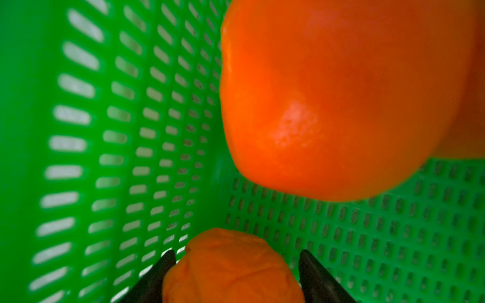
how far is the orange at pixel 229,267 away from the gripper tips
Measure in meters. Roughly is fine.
Roughly 0.02 m
